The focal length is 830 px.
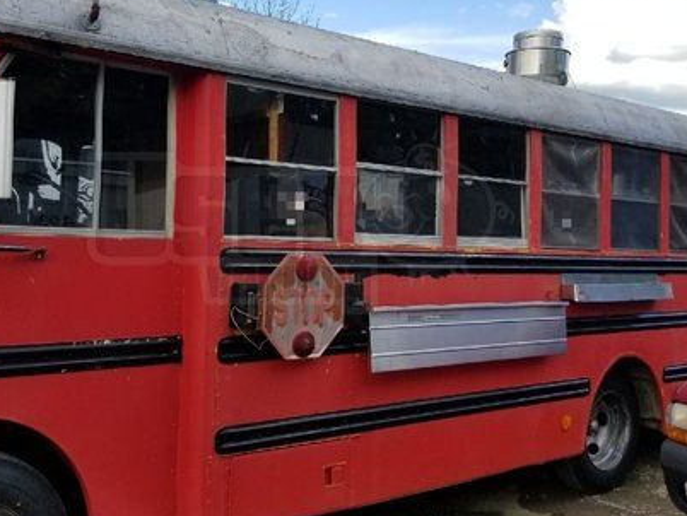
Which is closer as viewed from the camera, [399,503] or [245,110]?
[245,110]

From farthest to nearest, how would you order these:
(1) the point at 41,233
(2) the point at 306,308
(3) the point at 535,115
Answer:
(3) the point at 535,115 > (2) the point at 306,308 > (1) the point at 41,233

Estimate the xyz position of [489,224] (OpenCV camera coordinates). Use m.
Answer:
(0.82, -0.19, 4.73)

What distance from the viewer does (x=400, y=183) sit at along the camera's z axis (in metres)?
4.26

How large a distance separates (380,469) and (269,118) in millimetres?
1771

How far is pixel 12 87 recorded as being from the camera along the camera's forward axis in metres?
2.76

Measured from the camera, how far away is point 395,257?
4.14 m

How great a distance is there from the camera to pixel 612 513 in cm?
525

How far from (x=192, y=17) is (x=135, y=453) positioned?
1.85 m

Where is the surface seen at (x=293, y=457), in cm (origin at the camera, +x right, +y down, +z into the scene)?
(-23, 88, 373)

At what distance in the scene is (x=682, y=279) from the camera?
606 cm

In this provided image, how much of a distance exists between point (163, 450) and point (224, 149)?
4.20 ft

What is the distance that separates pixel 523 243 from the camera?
16.0 feet

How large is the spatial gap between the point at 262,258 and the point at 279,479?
3.17 ft

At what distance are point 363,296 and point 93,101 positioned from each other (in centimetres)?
155

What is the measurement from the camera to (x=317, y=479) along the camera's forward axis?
12.6 ft

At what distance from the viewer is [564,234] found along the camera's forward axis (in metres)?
5.18

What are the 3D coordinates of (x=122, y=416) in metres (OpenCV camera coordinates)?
(-0.88, 0.63, 3.32)

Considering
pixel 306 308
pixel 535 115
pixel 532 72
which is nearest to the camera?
pixel 306 308

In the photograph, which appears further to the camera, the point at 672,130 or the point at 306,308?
the point at 672,130

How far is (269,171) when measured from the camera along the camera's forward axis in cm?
372

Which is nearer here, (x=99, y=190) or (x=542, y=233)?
(x=99, y=190)

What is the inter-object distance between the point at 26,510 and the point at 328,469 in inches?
54.4
